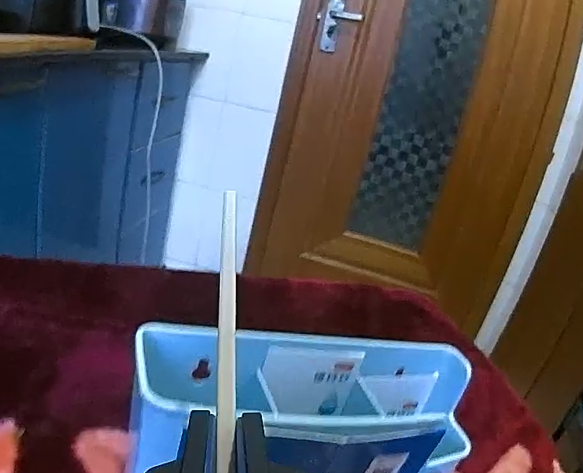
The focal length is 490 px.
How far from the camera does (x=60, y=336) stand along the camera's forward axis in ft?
1.174

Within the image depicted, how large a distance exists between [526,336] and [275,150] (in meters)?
0.954

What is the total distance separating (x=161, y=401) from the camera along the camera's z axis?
174mm

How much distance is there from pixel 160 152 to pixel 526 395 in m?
1.263

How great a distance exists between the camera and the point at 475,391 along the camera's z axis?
43.5 centimetres

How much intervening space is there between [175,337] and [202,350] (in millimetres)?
16

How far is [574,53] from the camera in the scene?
127.0 cm

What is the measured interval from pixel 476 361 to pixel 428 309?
107mm

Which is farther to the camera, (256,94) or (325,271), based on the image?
(325,271)

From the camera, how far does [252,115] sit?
4.975ft

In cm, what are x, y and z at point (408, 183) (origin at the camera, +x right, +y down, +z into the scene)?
(37.1, -17.2, 150.6)

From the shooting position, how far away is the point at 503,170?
1.439 metres

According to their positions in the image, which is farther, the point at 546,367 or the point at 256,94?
the point at 256,94

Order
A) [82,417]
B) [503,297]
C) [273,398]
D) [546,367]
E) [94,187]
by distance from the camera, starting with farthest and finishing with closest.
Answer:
[503,297]
[546,367]
[94,187]
[82,417]
[273,398]

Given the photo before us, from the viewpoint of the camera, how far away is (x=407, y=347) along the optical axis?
280mm

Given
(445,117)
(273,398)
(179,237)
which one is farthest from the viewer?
(179,237)

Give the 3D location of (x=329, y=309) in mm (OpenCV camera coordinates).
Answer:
(41, 78, 517)

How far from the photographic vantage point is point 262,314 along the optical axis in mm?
471

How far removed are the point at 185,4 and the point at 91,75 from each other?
1.884 feet

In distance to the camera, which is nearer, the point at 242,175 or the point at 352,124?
the point at 352,124

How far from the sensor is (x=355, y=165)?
1.499 metres

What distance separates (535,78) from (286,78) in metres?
0.779

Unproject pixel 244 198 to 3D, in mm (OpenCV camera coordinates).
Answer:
(-155, -128, 1615)
